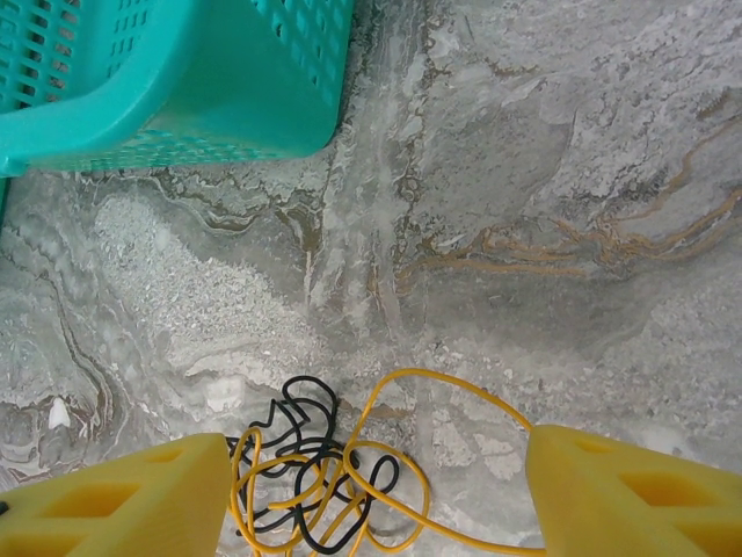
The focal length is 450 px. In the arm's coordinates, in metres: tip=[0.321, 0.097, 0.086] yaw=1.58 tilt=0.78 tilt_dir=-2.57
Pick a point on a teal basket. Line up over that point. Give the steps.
Teal basket: at (114, 84)
Going straight down, the gripper lands at: (475, 416)
Offset right in the picture ≈ -0.040 m
Offset up in the picture ≈ 0.075 m
Picture right, in the arm's axes = (cos(yaw), sin(yaw)) = (cos(1.58), sin(1.58)) = (-0.009, 1.000)
Picture up, in the arm's axes = (-sin(yaw), cos(yaw)) = (-1.000, -0.009)
Move = offset right × picture right + offset up × picture up = -0.040 × (-0.009, 1.000) + 0.075 × (-1.000, -0.009) = (-0.075, -0.041) m
New position = tip + move = (0.321, 0.097) + (-0.075, -0.041) = (0.246, 0.056) m
Length of the move = √((-0.075)² + (-0.041)²) = 0.085 m
Lined up to begin with (within 0.02 m)? 0.085 ≥ 0.02, so no
